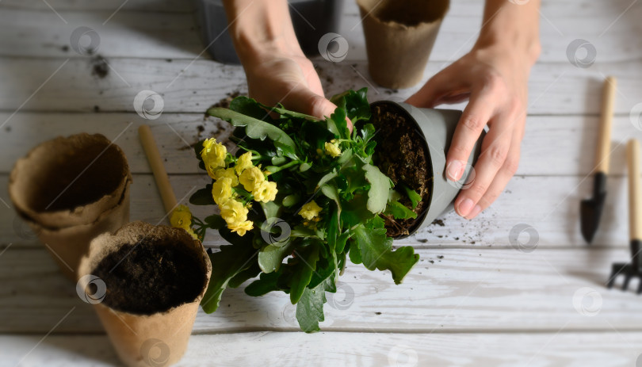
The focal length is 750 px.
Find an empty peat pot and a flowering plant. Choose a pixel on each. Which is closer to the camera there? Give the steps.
Empty peat pot: at (72, 193), depth ~ 72.3 cm
Flowering plant: at (299, 203), depth ~ 64.2 cm
Depths: 64.2 < 72.3
Closer to the camera: flowering plant
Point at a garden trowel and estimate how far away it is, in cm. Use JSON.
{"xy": [601, 165], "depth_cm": 87.8}
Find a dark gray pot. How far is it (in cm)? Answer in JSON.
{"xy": [437, 151], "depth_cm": 70.1}
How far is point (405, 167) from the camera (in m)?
0.701
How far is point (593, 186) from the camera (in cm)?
86.6
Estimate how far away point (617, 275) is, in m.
0.822
